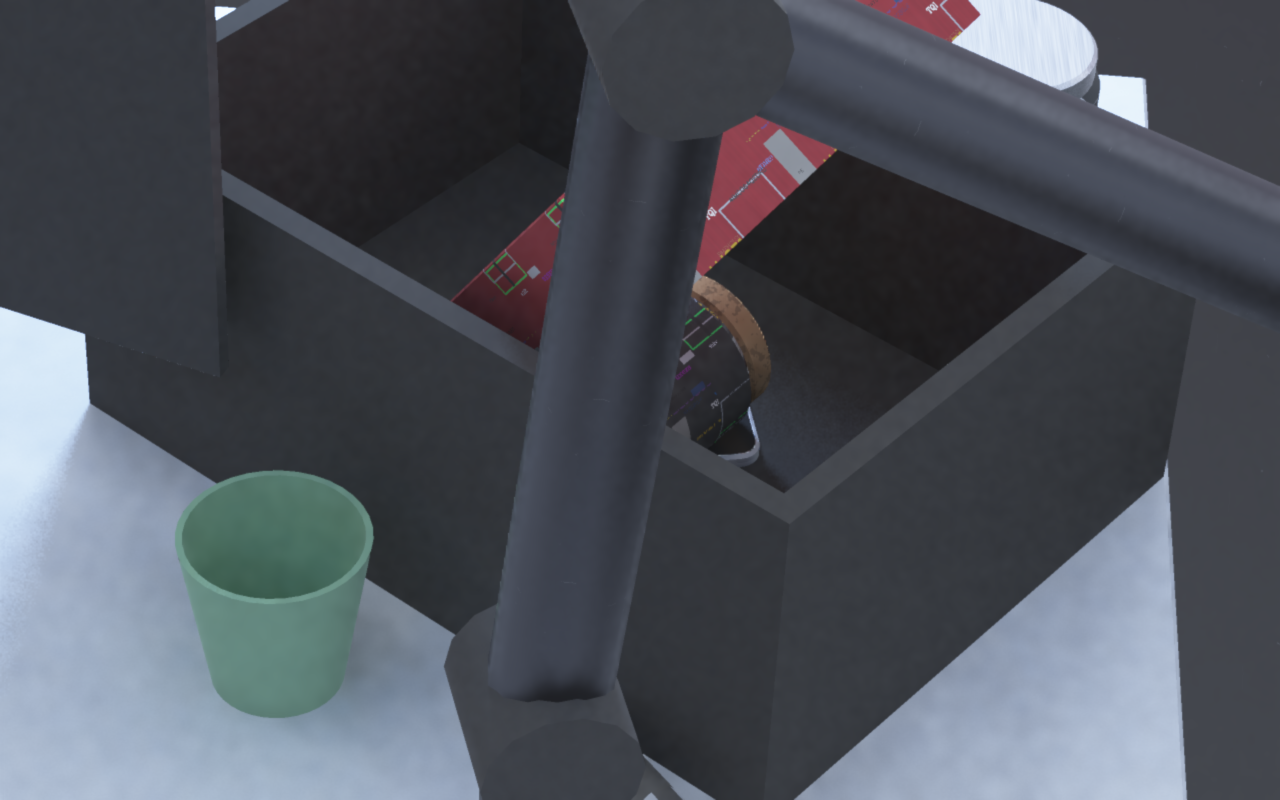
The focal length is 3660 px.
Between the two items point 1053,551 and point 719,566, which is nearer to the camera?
point 719,566

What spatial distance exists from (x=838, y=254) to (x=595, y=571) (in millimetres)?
554

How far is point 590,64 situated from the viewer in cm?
111.6

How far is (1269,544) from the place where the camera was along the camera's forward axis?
2632 mm

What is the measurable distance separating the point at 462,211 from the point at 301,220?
0.952ft

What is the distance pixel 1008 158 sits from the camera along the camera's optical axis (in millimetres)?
1139

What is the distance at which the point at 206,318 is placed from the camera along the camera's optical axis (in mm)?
1554

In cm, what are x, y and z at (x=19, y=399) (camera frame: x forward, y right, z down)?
(170.4, -28.9, 0.0)

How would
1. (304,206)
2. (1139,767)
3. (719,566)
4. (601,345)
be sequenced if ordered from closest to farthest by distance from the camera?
1. (601,345)
2. (719,566)
3. (1139,767)
4. (304,206)

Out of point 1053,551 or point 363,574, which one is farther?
point 1053,551

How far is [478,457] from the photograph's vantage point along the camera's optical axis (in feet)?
4.989

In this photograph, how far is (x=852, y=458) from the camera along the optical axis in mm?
1438

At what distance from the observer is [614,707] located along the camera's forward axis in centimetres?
127.0

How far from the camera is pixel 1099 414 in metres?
1.602

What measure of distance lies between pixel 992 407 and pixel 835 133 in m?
0.403

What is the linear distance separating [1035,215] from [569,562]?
19.7 centimetres

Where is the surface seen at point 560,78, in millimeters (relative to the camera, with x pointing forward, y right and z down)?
(1824, -40, -160)

